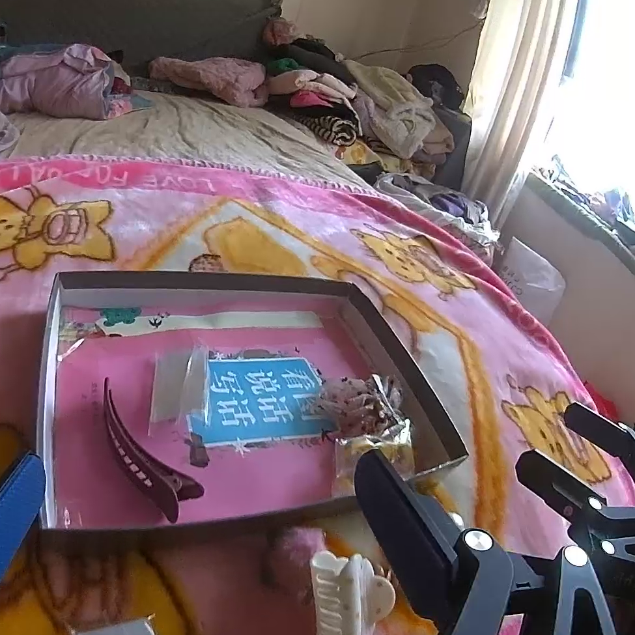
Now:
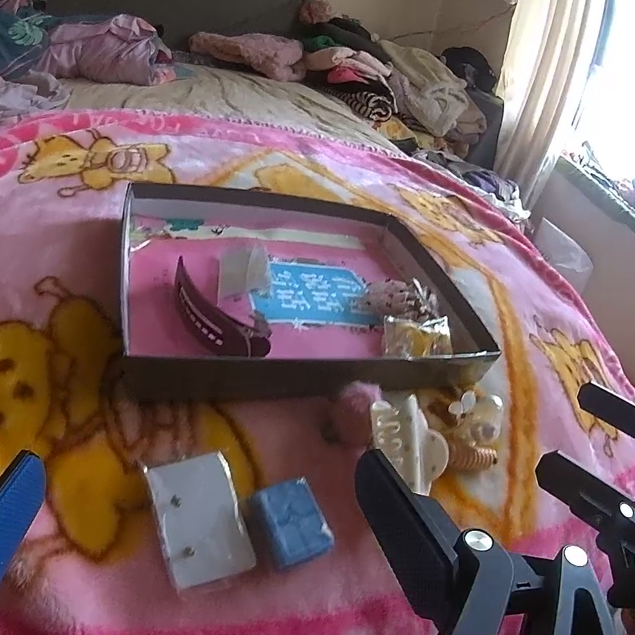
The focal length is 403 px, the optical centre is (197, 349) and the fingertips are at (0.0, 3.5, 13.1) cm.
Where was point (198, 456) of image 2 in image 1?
[125, 622]
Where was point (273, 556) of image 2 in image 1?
out of view
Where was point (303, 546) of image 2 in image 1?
out of view
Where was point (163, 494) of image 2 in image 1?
out of view
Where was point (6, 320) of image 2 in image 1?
out of view
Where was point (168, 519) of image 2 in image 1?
out of view
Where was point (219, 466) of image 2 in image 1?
[147, 633]
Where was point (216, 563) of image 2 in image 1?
out of view
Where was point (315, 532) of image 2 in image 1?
out of view
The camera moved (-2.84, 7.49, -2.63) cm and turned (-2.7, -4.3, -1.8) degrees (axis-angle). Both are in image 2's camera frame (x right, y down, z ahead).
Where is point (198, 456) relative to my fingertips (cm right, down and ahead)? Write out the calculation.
In image 1: (125, 622)
Lens distortion: too large to triangulate
Depth by eye: about 20.3 cm
Right of the camera: about 0.1 cm
Down from the camera: about 5.6 cm
From the fingertips = (right, down, depth) - fingertips = (0.1, 5.6, 20.3) - (0.0, 3.5, 13.1) = (0.1, 2.1, 7.2) cm
Would the fingertips close on that exact spot? no
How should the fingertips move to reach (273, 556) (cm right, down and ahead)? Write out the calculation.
In image 1: out of view, so can't triangulate
Depth by eye: about 17.1 cm
Right of the camera: about 3.6 cm
Down from the camera: about 9.9 cm
From the fingertips = (right, down, depth) - fingertips = (3.6, 9.9, 17.1) - (0.0, 3.5, 13.1) = (3.6, 6.4, 4.0) cm
Would the fingertips close on that exact spot? no
